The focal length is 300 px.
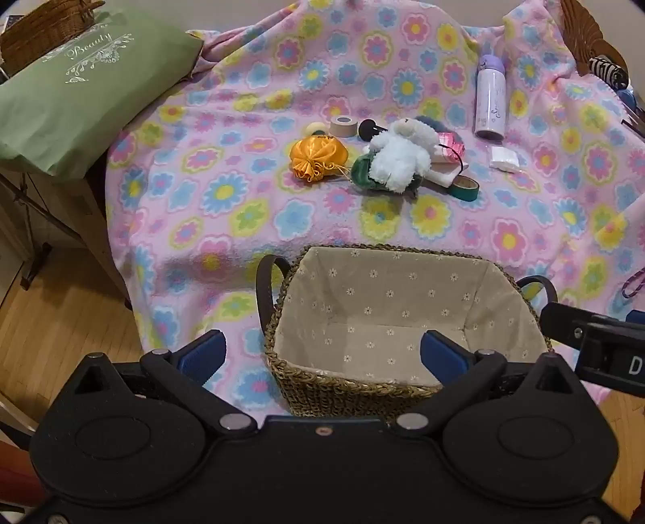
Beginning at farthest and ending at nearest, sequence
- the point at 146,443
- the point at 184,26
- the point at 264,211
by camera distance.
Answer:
the point at 184,26
the point at 264,211
the point at 146,443

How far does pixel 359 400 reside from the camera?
0.187 meters

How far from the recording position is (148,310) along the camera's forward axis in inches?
13.48

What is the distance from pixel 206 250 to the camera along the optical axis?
334 mm

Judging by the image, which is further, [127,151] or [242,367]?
[127,151]

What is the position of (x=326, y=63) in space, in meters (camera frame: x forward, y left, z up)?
(0.506, -0.002, 0.400)

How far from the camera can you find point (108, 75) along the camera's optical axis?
323mm

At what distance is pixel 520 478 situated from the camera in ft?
0.116

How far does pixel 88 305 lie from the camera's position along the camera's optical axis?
3.031 feet

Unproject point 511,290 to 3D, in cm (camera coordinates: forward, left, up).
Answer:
(27.4, -19.7, -2.9)

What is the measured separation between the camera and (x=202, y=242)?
339mm

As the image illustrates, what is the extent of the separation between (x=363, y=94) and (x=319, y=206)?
324mm

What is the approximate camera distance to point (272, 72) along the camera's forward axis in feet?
1.717

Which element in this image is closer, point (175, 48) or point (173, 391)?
point (173, 391)

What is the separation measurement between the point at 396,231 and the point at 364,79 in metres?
0.366

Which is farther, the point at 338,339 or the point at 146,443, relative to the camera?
the point at 338,339

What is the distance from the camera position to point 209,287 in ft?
1.159

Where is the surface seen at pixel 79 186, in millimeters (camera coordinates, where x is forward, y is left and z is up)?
(422, 479, 148)

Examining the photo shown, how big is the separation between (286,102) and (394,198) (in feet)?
1.084

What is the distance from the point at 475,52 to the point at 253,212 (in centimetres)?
57.7

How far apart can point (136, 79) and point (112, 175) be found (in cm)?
17.6

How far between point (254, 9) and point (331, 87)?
0.275m

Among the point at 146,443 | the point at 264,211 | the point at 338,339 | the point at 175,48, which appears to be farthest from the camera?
the point at 175,48
